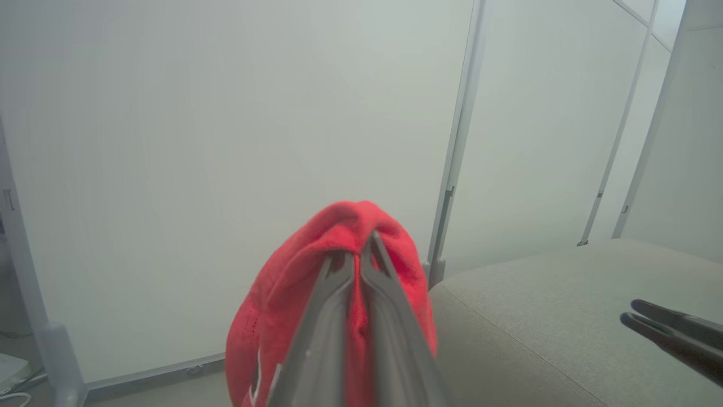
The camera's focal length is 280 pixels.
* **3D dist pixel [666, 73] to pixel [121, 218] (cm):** 229.3
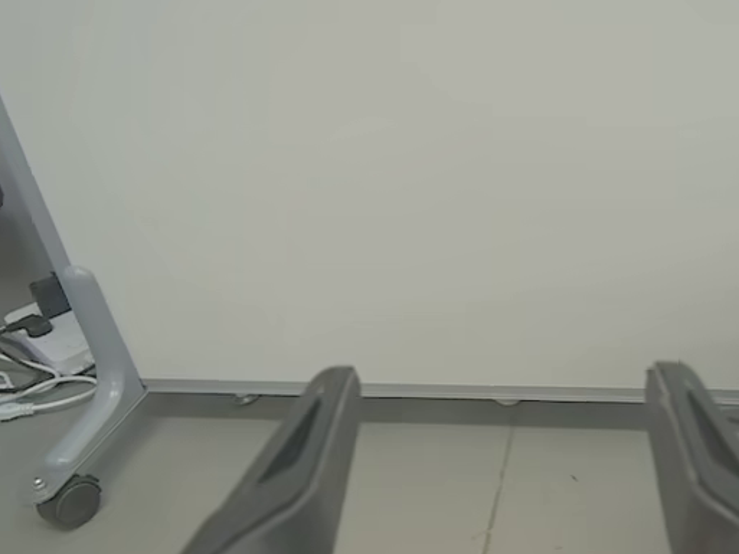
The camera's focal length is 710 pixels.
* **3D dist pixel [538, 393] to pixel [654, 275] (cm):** 20.6
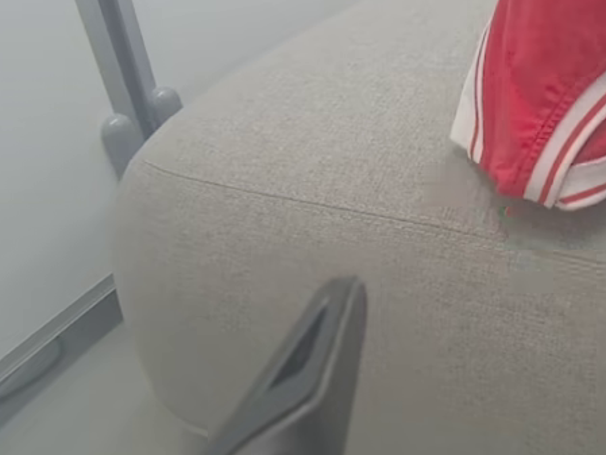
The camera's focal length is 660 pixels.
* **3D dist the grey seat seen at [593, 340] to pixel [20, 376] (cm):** 71.7
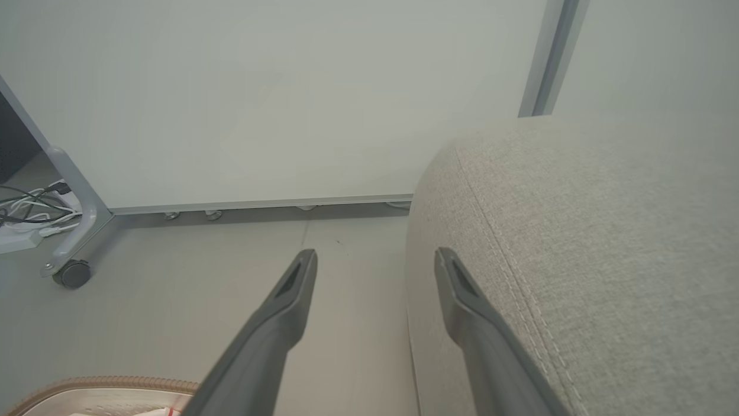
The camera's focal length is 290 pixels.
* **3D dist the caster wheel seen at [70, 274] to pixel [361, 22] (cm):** 77.4
